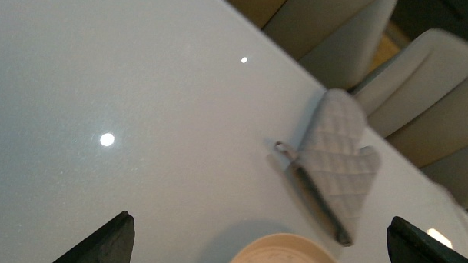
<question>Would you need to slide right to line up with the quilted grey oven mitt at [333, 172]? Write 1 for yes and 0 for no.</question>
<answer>1</answer>
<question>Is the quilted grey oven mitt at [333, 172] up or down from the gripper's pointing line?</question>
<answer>down</answer>
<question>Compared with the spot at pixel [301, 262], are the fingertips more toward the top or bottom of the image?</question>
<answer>top</answer>
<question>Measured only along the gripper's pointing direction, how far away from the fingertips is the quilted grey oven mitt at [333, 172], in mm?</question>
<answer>311</answer>
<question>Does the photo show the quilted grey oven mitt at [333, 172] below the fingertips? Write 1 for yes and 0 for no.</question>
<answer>0</answer>
